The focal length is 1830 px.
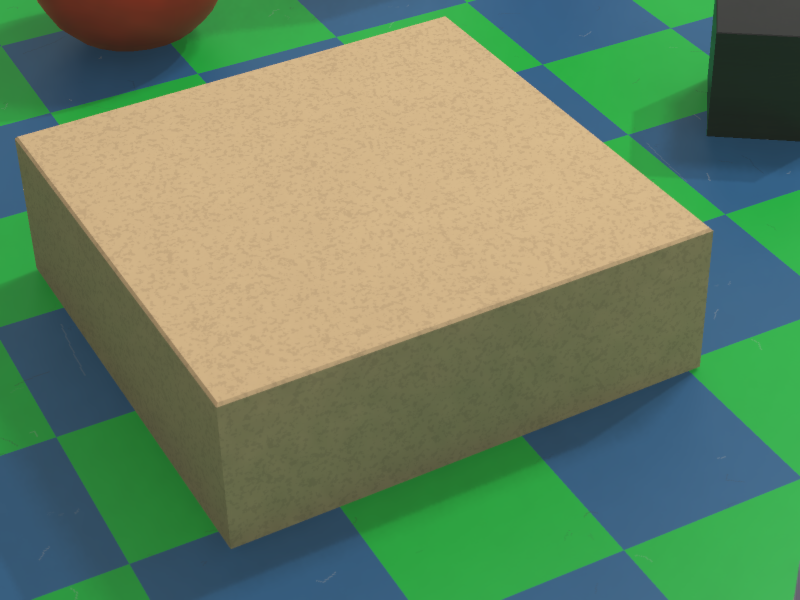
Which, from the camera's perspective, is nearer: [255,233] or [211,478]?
[211,478]

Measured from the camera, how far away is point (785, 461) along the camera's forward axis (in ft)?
1.700

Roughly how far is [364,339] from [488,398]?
4.8 centimetres

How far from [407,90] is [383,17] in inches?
6.15

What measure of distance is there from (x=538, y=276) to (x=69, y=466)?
14.4 centimetres

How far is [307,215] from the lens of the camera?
1.744 ft

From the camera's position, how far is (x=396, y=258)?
0.513m

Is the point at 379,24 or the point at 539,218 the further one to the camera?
the point at 379,24

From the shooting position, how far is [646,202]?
53.3 cm

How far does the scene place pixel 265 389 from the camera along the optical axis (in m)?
0.469

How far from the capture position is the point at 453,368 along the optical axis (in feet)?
1.637

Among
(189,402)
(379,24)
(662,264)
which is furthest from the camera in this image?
(379,24)

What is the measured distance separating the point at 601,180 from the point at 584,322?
0.166 ft

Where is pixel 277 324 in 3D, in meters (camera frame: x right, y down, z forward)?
(-0.033, 0.007, 0.490)

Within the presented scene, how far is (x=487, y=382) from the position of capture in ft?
1.669

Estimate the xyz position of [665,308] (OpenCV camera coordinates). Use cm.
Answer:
(7.7, 0.2, 53.0)

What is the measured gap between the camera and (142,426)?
536mm

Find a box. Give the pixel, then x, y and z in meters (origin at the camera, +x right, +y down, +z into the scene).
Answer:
(358, 269), at (-0.012, -0.008, 0.509)
